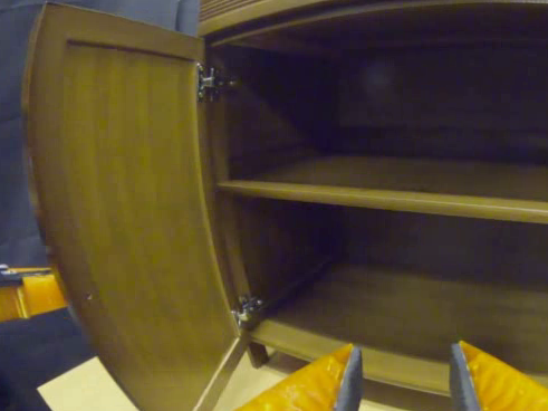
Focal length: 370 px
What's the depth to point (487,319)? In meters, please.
0.50 m
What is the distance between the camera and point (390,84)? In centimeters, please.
56 cm
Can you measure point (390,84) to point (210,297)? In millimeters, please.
475 mm
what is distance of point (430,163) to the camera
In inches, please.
19 in
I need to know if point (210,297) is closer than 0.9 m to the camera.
yes
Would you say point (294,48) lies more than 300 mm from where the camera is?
yes
